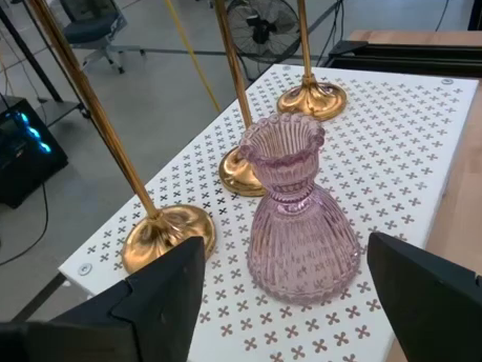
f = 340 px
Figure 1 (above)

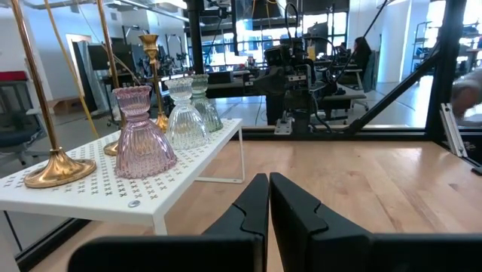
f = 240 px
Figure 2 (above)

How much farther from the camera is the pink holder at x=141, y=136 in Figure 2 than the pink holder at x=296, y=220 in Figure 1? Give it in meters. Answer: 0.09 metres.
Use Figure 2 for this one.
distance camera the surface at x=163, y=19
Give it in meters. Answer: About 4.63 metres.
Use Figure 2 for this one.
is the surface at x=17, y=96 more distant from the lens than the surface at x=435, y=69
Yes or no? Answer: Yes.
